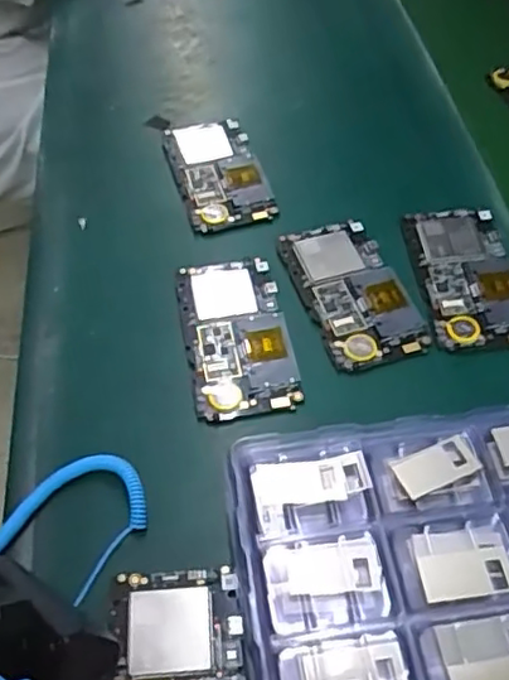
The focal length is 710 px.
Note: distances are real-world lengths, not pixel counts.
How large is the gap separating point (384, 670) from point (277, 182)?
452mm

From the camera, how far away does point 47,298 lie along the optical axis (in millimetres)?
491

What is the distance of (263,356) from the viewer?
17.88 inches

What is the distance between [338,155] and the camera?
2.124ft

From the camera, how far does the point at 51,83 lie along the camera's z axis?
0.66 m

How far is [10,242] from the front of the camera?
1.44 meters

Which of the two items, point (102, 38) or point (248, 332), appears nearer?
point (248, 332)

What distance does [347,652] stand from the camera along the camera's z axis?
0.32m

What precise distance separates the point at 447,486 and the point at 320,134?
396 millimetres

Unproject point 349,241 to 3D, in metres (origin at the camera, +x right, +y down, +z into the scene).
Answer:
(0.069, -0.071, 0.519)

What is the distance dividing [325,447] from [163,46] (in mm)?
492

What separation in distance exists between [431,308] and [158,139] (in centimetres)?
28.2

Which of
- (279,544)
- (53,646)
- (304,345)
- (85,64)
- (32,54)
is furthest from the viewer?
(32,54)

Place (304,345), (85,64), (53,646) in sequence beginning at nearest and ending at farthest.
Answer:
(53,646) < (304,345) < (85,64)

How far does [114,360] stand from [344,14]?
0.46 metres

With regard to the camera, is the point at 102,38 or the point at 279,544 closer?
the point at 279,544

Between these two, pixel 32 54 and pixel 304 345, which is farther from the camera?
pixel 32 54

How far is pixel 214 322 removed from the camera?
476 mm

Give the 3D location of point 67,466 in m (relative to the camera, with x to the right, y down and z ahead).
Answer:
(-0.106, 0.071, 0.401)

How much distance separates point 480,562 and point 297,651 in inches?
3.80

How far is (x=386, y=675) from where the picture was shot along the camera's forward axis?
12.29 inches

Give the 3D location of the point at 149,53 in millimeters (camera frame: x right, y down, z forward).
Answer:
(-103, -278, 696)

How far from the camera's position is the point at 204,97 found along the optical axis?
2.136ft
